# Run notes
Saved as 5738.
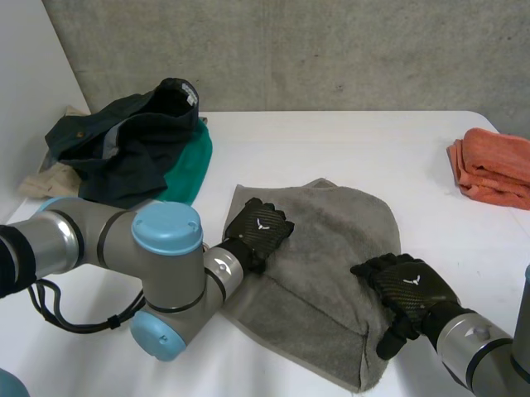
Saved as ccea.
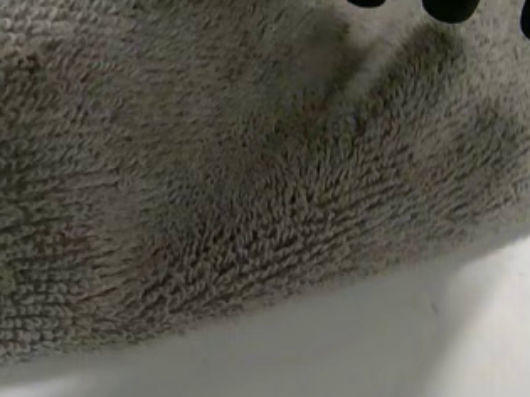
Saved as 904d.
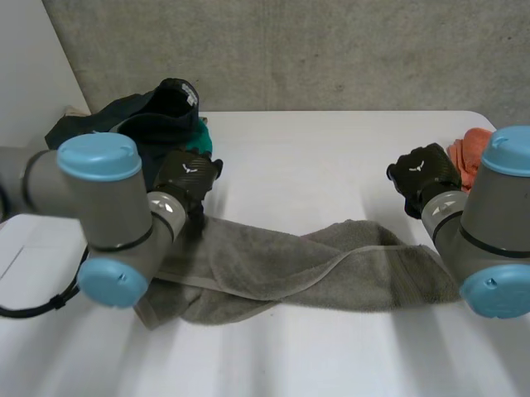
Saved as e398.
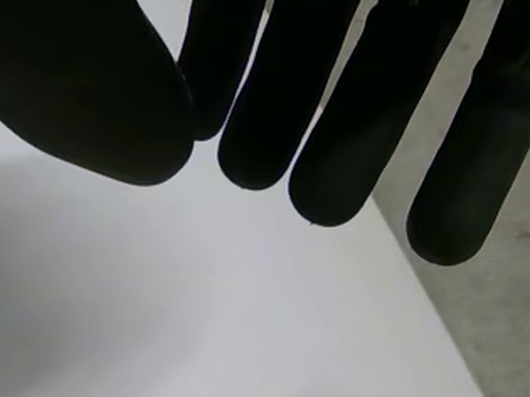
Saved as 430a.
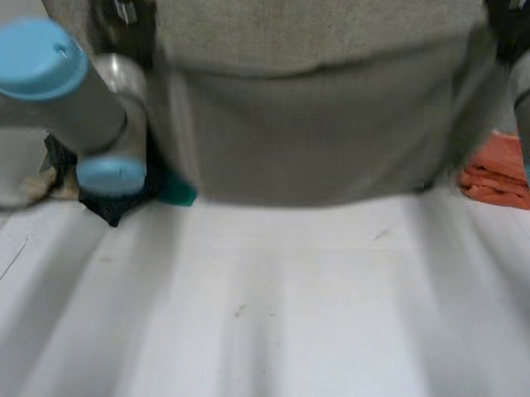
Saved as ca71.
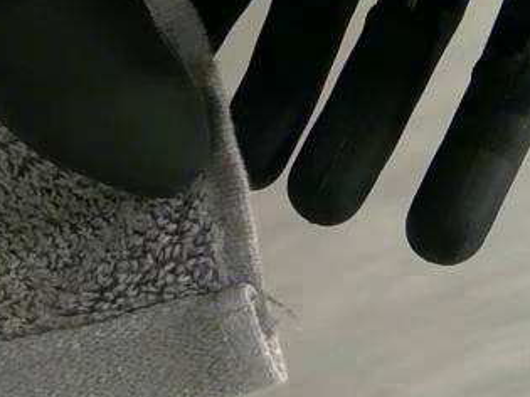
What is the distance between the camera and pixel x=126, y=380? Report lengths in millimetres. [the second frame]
In camera coordinates, pixel x=126, y=380 has a depth of 130 millimeters.
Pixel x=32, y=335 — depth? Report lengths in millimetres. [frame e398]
The scene depth at pixel x=32, y=335 is 233 millimeters.
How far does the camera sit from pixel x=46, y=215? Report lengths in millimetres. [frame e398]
Seen from the camera, pixel x=46, y=215 lies at a depth of 268 millimeters.
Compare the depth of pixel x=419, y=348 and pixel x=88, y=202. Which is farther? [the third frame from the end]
Of pixel x=419, y=348 and pixel x=88, y=202, the one farther from the camera is pixel x=419, y=348.
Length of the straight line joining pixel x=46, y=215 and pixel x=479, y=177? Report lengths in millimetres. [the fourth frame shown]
Measured point to point, pixel x=46, y=215 and pixel x=479, y=177 are 195 millimeters apart.
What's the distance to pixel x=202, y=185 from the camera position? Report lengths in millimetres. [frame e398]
Seen from the camera, pixel x=202, y=185 lies at a depth of 385 millimeters.
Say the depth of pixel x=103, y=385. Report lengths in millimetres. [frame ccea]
The z-distance from the camera to pixel x=103, y=385 is 128 millimeters.
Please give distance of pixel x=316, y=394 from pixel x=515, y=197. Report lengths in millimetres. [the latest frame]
In the real scene, pixel x=316, y=394 and pixel x=515, y=197 are separated by 259 millimeters, point to point.
